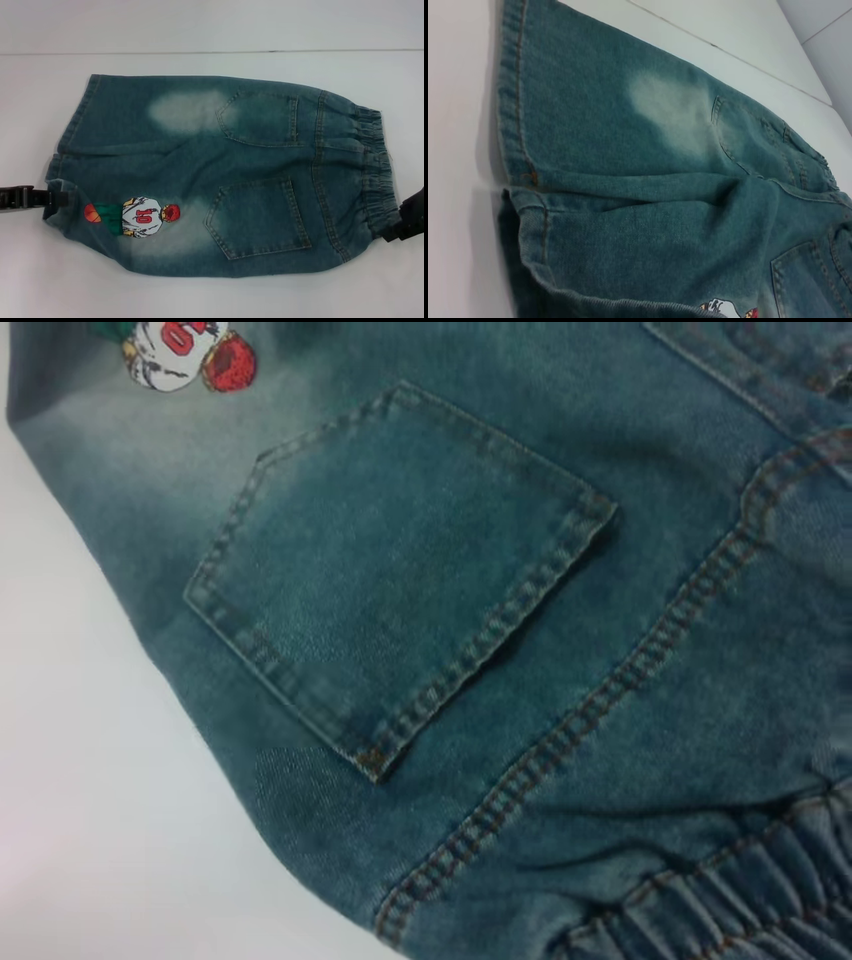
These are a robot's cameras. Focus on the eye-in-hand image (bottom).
Query: Say how far the back pocket at (400, 574) is from pixel (397, 752). I need it in inches.
Result: approximately 2.5 inches
Query: Distance of pixel (397, 752) from the lens in inches?
Result: approximately 10.2 inches
Query: Camera-to-pixel (441, 779) range in inches?
Result: approximately 10.0 inches
Query: Find the distance between the back pocket at (400, 574) and the camera. I need it in inches.
Result: approximately 11.1 inches
Query: In the actual world, pixel (384, 445) is how far from pixel (237, 727) in inches?
Result: approximately 4.7 inches
Query: Pixel (149, 878): less than 21 inches from camera? True or false?
Result: true
